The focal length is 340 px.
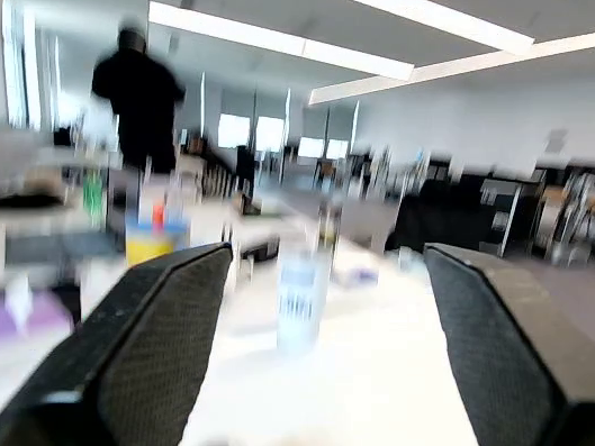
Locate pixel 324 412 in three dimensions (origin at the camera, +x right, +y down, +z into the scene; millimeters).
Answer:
(33, 233, 412)

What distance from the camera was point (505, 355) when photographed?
5.7 cm

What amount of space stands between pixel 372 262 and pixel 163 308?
3.013 feet

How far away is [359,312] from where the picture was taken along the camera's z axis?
670mm

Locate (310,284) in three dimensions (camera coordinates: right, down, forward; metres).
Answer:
(0.021, 0.092, 0.504)

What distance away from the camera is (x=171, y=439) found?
6.9 cm

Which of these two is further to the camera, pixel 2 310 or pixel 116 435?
pixel 2 310

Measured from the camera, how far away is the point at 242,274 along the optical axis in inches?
31.64

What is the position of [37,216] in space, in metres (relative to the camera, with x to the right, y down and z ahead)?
(-0.761, -0.019, 1.068)

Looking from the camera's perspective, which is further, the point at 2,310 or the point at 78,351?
the point at 2,310

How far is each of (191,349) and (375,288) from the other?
0.76m

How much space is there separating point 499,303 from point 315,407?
0.42 m

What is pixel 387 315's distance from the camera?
2.196 ft

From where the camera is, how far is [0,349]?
0.42m

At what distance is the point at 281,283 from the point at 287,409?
17.6 centimetres

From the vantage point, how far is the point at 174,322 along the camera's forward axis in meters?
0.07

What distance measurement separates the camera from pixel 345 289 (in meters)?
0.78

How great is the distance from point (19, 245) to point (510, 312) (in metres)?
1.03

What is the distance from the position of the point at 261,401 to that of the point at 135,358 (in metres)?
0.41

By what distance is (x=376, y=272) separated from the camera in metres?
0.85

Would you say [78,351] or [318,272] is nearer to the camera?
[78,351]
